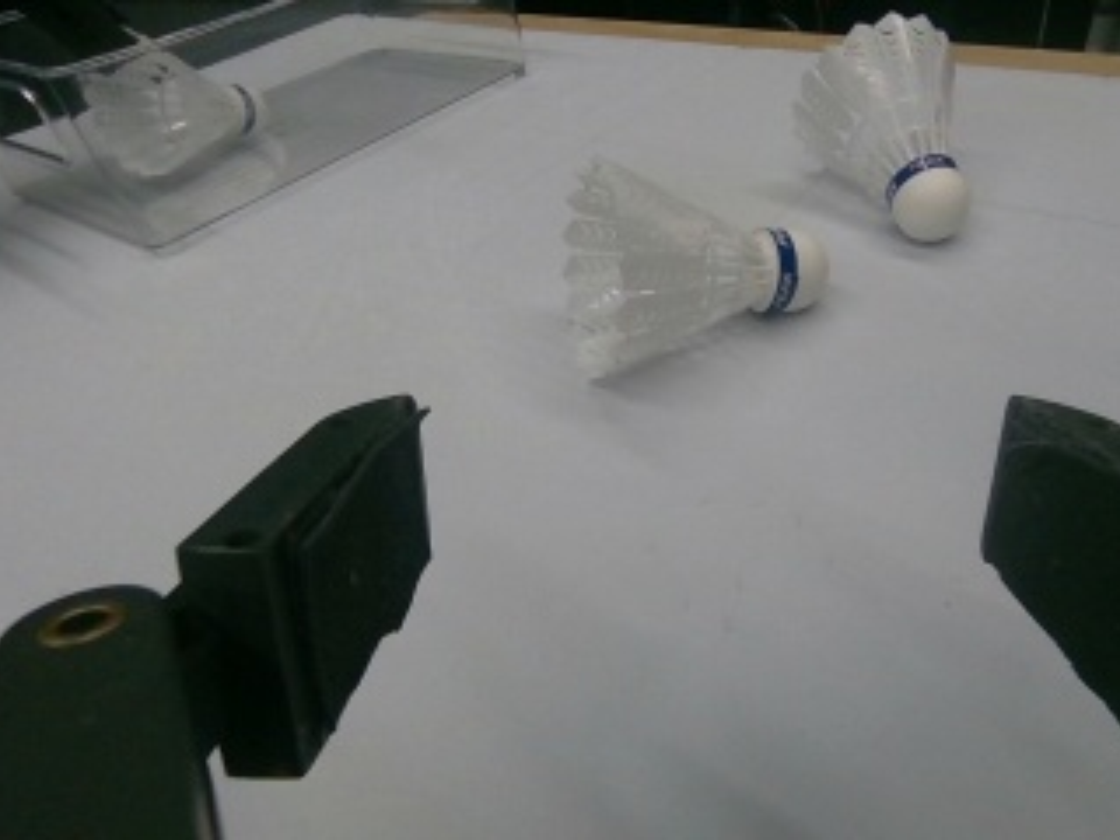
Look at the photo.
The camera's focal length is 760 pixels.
### how wide would u say the white plastic shuttlecock at (166, 113) is
5.9 cm.

